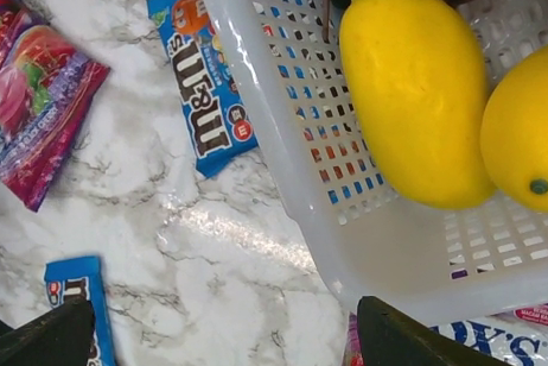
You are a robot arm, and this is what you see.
What forward distance along the tool axis separates the fingertips from the purple candy bag located at (20, 86) (centimeters)? Just the number.
25.3
Measure the sideways offset of the blue packet located at (221, 131) from the jaws. Measure in centimeters. Just the number. Positive means right.
-0.6
is the purple candy bag located at (20, 86) more right than the gripper fingers
no
